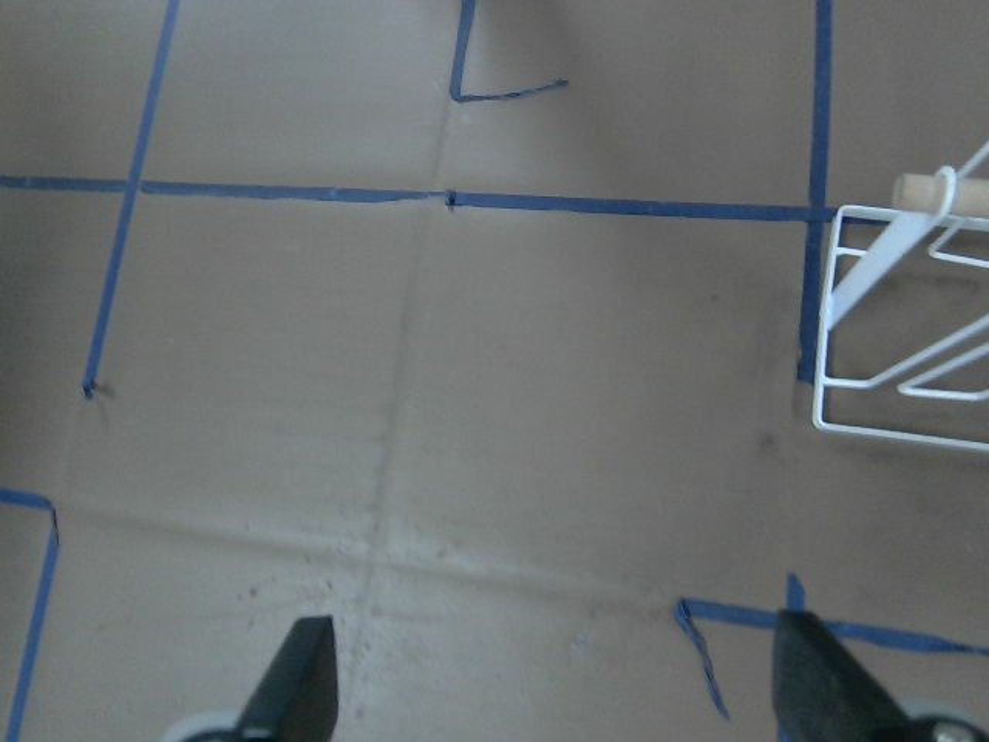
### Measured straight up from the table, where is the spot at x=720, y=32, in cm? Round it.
Its height is 0 cm.

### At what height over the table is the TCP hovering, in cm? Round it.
I'd estimate 28 cm.

